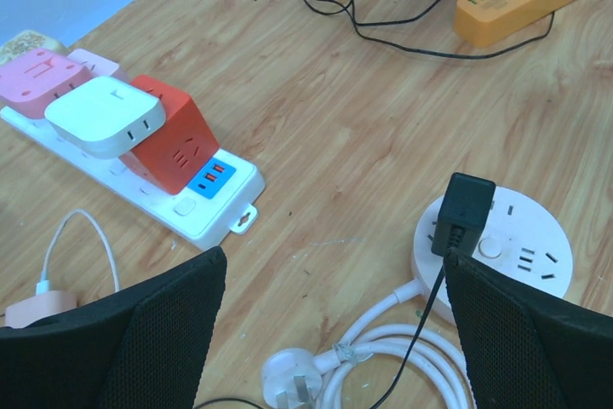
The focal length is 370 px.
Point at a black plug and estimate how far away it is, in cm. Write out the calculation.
Pixel: (464, 210)
Edges: (439, 210), (484, 224)
Span in pixels = sqrt((484 - 439)^2 + (224 - 210)^2) = 47 px
True span: about 2.5 cm
Depth = focal length * true span / span in pixels = 370 * 2.5 / 47 = 19.7 cm
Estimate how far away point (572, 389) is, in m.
0.067
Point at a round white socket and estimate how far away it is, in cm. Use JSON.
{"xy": [524, 246], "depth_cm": 24.0}
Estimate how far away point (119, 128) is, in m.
0.229
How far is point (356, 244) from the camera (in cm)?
28.9
